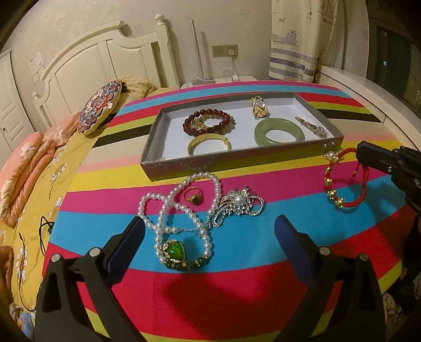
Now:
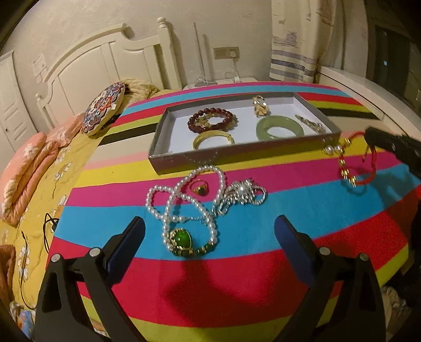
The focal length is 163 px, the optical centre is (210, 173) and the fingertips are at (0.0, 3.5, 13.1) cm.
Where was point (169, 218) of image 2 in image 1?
[162, 229]
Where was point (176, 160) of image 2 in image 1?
[170, 167]
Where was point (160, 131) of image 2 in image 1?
[155, 134]
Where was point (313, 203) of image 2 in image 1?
[313, 213]
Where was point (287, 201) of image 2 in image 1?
[286, 211]
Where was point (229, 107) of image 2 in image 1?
[226, 108]
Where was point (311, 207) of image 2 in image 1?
[312, 217]
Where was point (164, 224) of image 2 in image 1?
[157, 235]
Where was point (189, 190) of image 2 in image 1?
[182, 198]
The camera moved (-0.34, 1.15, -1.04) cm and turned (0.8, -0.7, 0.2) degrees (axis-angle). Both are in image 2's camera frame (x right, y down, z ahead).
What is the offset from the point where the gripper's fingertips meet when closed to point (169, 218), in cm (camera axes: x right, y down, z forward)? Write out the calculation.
Match in image 1: (162, 229)
Lens distortion: too large to triangulate
Depth by eye ≈ 16.4 cm
Right of the camera ≈ -4.3 cm
Down from the camera ≈ 4.8 cm
Offset = (right, down, depth) - fingertips = (-4.3, 4.8, 16.4) - (0.0, 3.5, 13.1) = (-4.3, 1.3, 3.3) cm
Between the fingers? no
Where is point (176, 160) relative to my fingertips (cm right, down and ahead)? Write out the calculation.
Match in image 1: (170, 167)
Lens distortion: small
Corrected for the turn = (170, 167) rotated by (-0.8, 0.7, -0.2) degrees = (172, 169)
Shift in y = 169 - 160 = 9 px, too small to triangulate
Depth by eye ≈ 20.5 cm
Right of the camera = (x - centre x) * depth / focal length = (176 - 210) * 20.5 / 163 = -4.3 cm
Down from the camera = (y - centre y) * depth / focal length = (160 - 173) * 20.5 / 163 = -1.6 cm
Offset = (right, down, depth) - fingertips = (-4.3, -1.6, 20.5) - (0.0, 3.5, 13.1) = (-4.3, -5.1, 7.4) cm
Between the fingers? no
